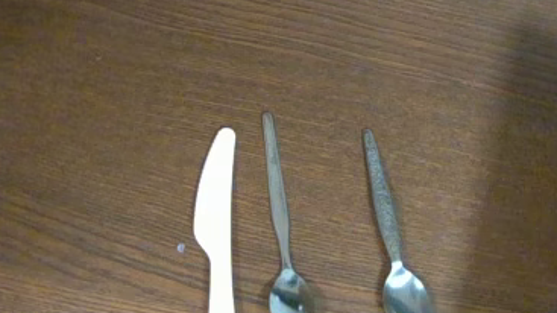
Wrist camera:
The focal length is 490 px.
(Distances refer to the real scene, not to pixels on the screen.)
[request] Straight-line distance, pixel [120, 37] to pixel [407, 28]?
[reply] 19.2 cm.
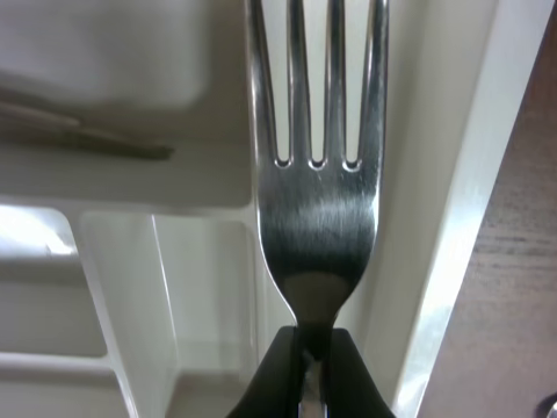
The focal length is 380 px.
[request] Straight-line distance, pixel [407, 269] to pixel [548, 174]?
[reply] 9.1 cm.
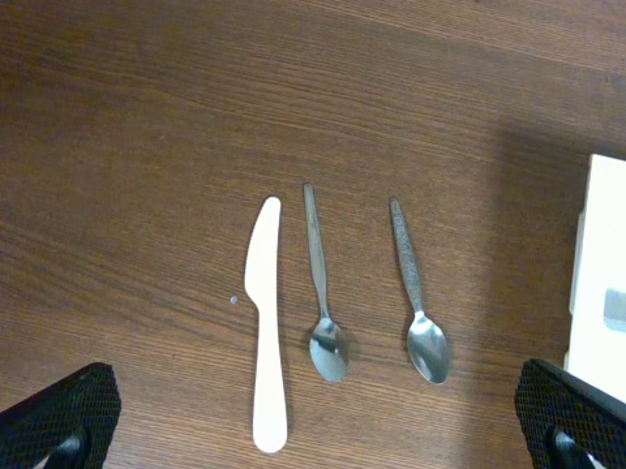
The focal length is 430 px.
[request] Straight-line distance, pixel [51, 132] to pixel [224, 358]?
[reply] 21.6 cm.
